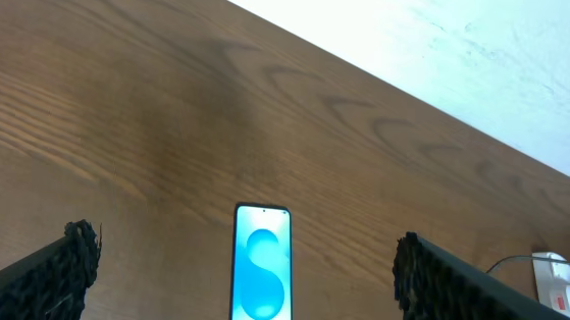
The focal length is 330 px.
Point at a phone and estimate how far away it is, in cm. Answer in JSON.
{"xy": [260, 277], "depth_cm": 39.1}
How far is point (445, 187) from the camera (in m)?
0.565
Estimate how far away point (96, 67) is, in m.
0.426
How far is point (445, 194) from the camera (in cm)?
55.9
